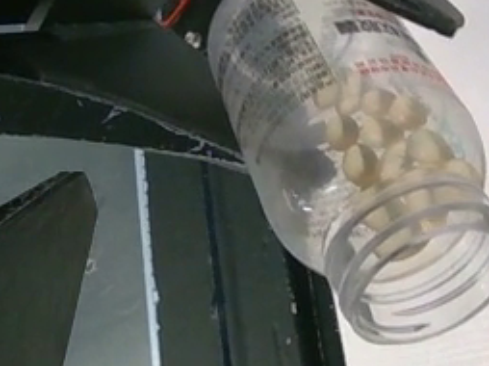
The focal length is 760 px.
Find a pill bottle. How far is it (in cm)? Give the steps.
Pixel: (360, 143)
Endpoints: (257, 188), (460, 104)
Size in the image = √((460 - 257)² + (188 - 104)²) = 220 px
Physical size ≈ 4.7 cm
Distance from the camera = focal length · physical size / size in the image = 760 · 4.7 / 220 = 16.2 cm
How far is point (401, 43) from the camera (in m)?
0.17
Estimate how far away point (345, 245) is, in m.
0.14
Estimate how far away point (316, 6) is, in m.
0.17
